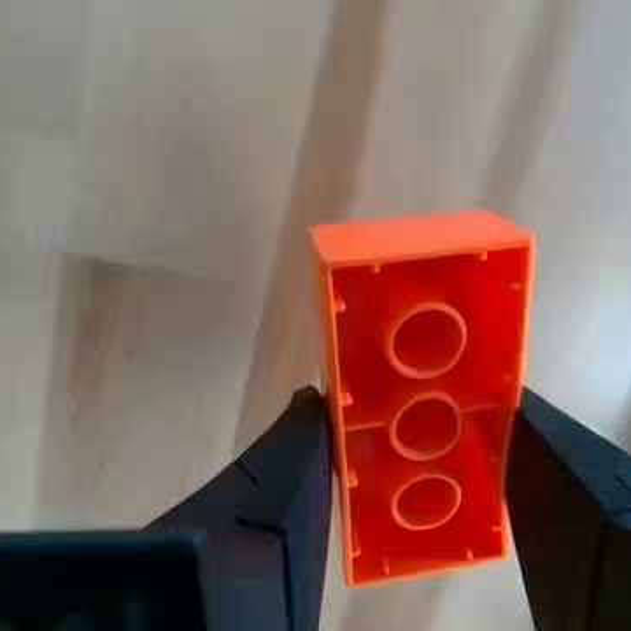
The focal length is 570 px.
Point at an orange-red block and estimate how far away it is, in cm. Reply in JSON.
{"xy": [426, 277], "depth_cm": 8.7}
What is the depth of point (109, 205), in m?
0.111
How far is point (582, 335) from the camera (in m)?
0.153
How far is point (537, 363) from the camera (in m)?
0.153
